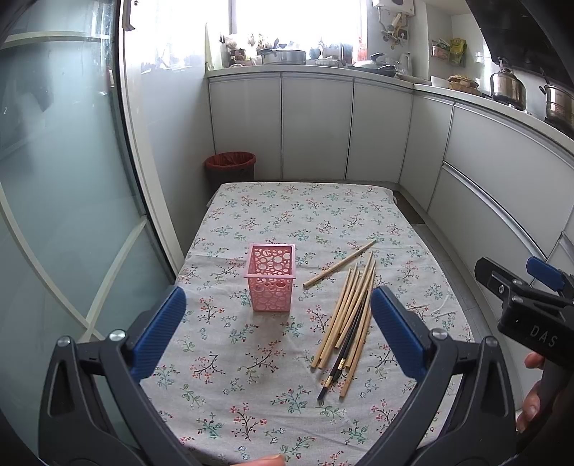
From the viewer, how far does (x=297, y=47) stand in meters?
1.295

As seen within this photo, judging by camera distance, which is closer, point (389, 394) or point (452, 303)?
point (389, 394)

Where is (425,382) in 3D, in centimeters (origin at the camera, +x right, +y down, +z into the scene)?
(4.3, 4.5, 4.1)

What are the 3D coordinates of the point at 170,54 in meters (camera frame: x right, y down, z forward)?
(-0.383, -0.617, 0.543)

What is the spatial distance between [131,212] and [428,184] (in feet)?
4.247

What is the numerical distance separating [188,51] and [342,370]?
1.163 metres

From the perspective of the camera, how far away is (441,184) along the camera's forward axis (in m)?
0.876

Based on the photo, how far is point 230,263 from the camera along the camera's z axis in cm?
46.7

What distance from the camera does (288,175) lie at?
1315 millimetres

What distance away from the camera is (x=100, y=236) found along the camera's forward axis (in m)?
0.261

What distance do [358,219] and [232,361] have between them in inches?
19.05

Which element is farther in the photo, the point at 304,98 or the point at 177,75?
the point at 304,98

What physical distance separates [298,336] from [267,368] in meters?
0.077

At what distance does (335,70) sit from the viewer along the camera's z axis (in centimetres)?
93.0

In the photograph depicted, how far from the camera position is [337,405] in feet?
0.743

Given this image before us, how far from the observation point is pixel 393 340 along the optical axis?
78mm

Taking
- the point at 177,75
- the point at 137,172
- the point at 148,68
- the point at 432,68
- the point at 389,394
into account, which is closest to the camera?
the point at 389,394

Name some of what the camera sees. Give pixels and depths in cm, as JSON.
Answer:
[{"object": "pink holder", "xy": [271, 277], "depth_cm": 31.7}]
